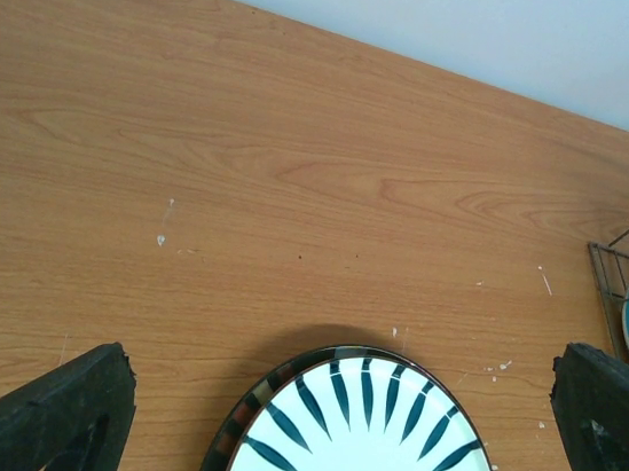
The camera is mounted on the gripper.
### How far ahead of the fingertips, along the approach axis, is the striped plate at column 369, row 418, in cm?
15.7

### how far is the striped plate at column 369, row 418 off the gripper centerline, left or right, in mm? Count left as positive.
-20

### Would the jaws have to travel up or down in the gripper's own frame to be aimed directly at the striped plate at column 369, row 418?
down

